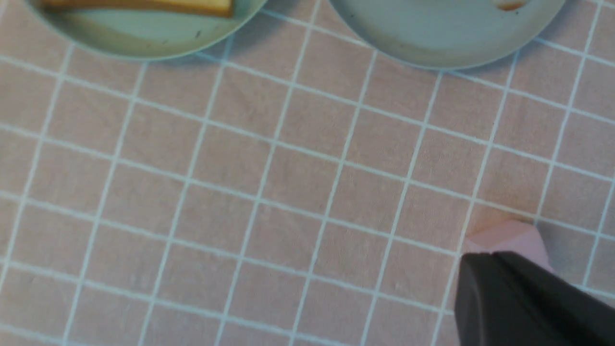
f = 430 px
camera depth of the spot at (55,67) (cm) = 29.1
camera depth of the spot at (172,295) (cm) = 29.6
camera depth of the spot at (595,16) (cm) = 32.0
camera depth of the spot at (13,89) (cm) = 28.9
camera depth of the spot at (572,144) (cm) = 31.7
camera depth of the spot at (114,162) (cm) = 29.3
